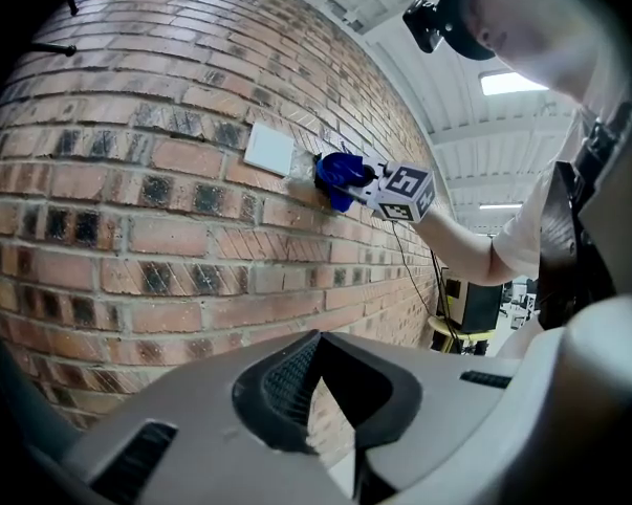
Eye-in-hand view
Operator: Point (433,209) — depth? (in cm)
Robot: Estimated at 27.1 centimetres.
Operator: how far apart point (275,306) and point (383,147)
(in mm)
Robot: Estimated: 703 millimetres.
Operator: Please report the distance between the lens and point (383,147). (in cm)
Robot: Estimated at 55.8 centimetres.
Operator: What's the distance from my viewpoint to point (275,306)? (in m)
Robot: Looks like 0.292 metres.
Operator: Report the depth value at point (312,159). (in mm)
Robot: Roughly 335 millimetres.
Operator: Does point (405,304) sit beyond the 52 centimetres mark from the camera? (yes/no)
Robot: Yes
